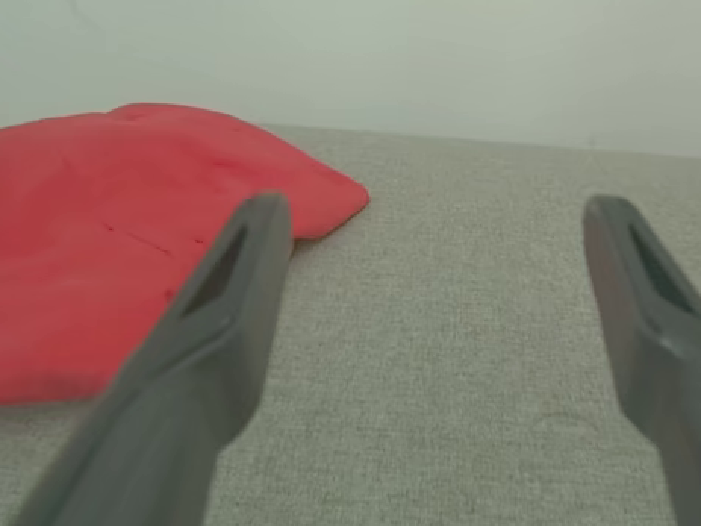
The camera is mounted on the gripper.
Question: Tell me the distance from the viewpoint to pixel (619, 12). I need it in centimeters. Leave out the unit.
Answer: 58

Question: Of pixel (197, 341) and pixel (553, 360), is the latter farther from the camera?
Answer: Yes.

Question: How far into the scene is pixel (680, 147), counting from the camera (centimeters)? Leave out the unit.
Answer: 64

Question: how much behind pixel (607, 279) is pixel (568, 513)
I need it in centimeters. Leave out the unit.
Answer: 14

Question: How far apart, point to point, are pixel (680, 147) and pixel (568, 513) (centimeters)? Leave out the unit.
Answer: 49

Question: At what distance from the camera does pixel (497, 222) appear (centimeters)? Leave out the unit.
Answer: 37

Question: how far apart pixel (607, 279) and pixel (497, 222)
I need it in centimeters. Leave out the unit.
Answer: 28

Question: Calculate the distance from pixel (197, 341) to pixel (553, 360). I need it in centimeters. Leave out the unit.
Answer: 23

